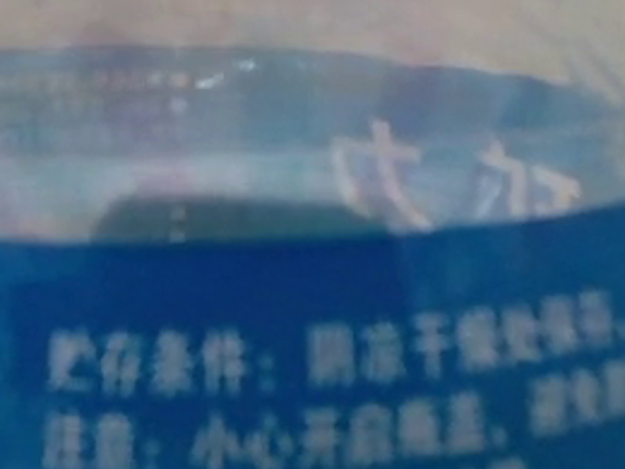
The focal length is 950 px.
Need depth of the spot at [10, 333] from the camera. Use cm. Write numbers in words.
Five centimetres

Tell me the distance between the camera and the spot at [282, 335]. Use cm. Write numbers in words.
Five centimetres

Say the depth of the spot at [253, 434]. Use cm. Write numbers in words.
Five centimetres

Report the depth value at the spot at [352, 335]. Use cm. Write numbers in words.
Five centimetres

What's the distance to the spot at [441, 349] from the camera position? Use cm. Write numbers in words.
Six centimetres

